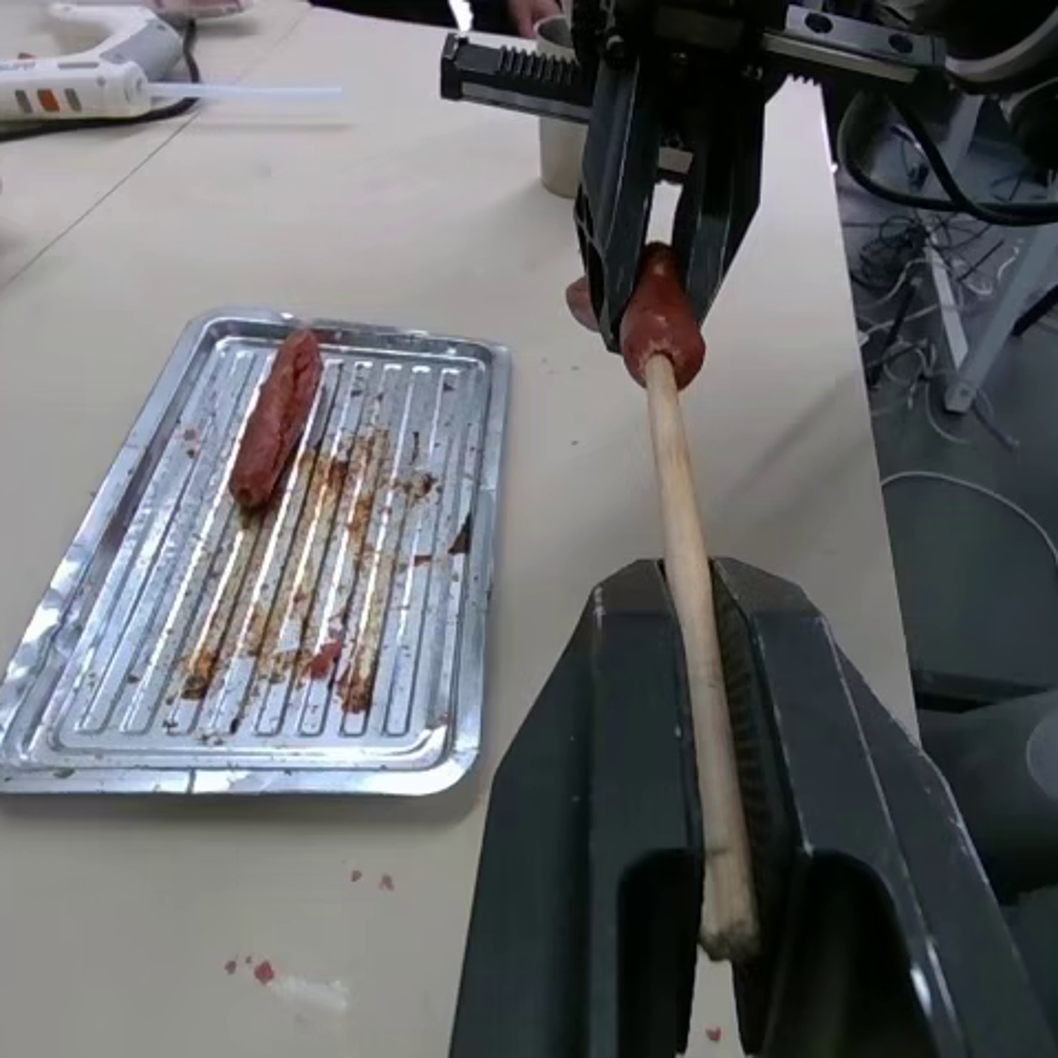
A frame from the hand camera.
Question: If the image is split into two equal columns numbered 0 and 1 from the right, which holds the sausage, column 1 or column 0?
Answer: column 1

Question: Would the horizontal pixel coordinate of the centre be smaller than that of the sausage?
Answer: no

